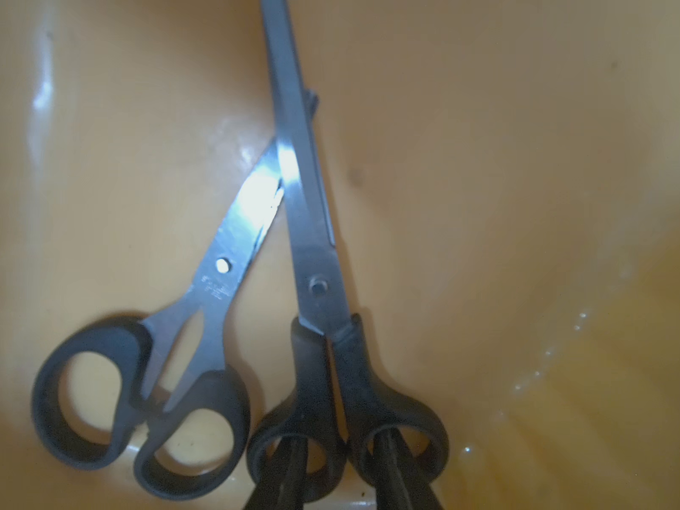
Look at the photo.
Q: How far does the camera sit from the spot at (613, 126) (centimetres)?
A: Roughly 7.2 cm from the viewpoint.
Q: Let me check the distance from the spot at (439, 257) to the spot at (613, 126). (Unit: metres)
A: About 0.051 m, straight-line.
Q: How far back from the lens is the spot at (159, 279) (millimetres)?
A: The depth is 82 mm.
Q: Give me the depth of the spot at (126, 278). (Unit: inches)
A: Somewhere near 3.2 in.
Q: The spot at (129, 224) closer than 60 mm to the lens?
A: No.
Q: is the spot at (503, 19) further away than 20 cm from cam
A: No.
